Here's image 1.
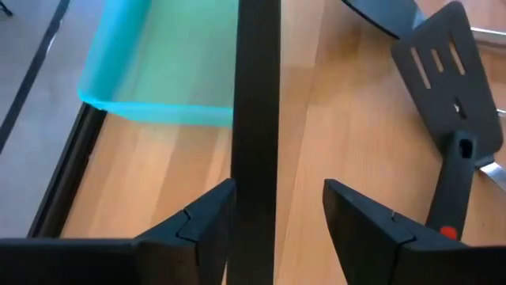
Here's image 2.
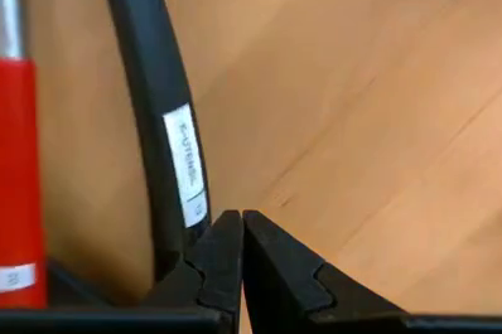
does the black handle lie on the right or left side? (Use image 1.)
right

